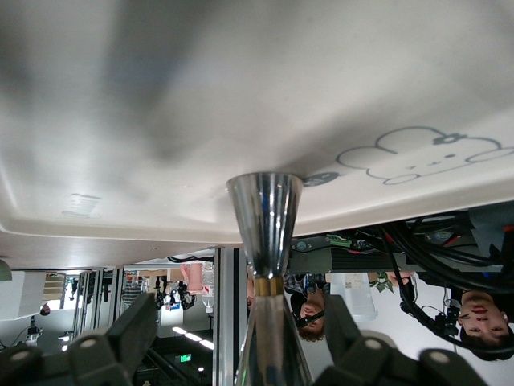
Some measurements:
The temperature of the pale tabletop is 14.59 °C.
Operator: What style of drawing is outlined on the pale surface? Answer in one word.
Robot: Cartoon
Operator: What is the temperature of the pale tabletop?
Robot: 14.59 °C
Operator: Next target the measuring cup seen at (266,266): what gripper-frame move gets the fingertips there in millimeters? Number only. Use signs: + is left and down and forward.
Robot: [-14, -30, -12]
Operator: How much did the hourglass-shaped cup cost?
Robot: Can't tell from the photo.
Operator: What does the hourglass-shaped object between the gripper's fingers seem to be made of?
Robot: It seems to be made of shiny, polished metal.
